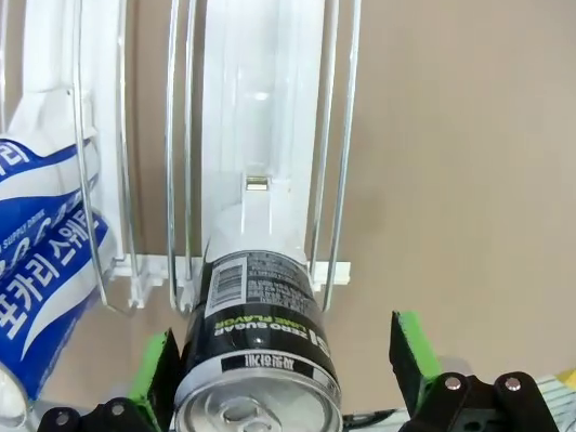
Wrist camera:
Compute the norm of the vector from the spot at column 140, row 318 to the spot at column 97, row 367. Measure in inches. No need to be exact.

Estimated: 3in.

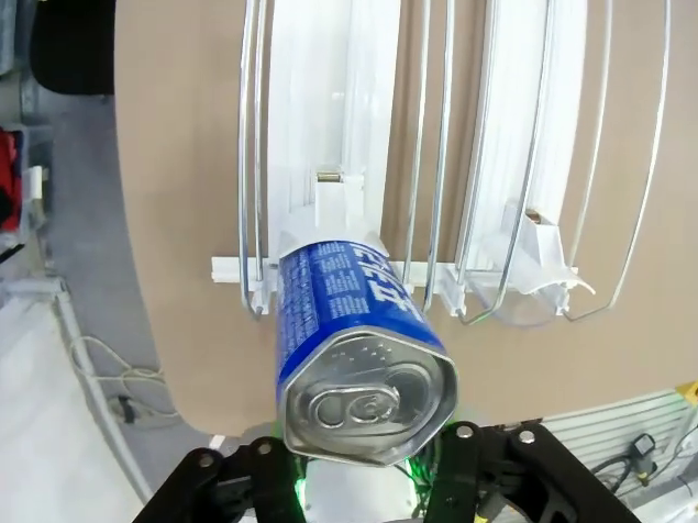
Compute the norm of the vector from the spot at column 594, row 54 to the spot at column 98, row 248. Measure in inches. No need to be exact.

Estimated: 55in.

